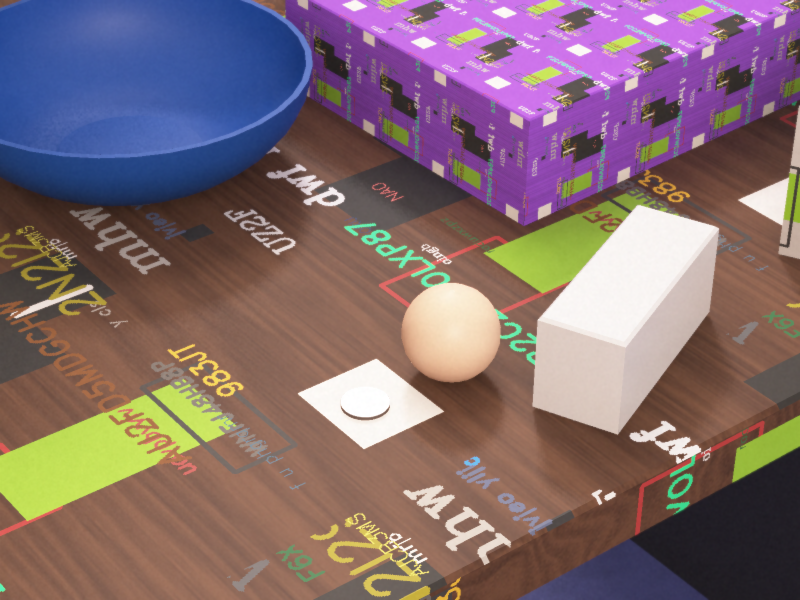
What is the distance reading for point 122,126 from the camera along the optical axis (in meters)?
0.959

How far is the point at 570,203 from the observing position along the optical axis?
2.979ft

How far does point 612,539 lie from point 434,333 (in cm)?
10.5

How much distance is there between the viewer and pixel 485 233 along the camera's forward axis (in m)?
0.889

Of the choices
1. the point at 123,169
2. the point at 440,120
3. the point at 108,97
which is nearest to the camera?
the point at 123,169

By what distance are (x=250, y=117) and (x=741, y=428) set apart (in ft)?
1.003

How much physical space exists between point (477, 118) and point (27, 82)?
23.1cm

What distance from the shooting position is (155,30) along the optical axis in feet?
3.244

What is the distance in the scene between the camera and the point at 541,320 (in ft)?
2.480

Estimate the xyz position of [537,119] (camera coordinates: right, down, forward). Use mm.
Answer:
(60, -79, 865)

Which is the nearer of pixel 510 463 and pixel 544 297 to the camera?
pixel 510 463

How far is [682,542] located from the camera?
6.248ft

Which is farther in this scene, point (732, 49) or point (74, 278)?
point (732, 49)

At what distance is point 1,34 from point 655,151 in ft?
1.056

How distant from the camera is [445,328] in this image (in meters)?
0.769

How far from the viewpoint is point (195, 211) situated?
90.2 cm

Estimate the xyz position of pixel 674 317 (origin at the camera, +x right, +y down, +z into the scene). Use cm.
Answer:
(11.0, 0.7, 79.0)
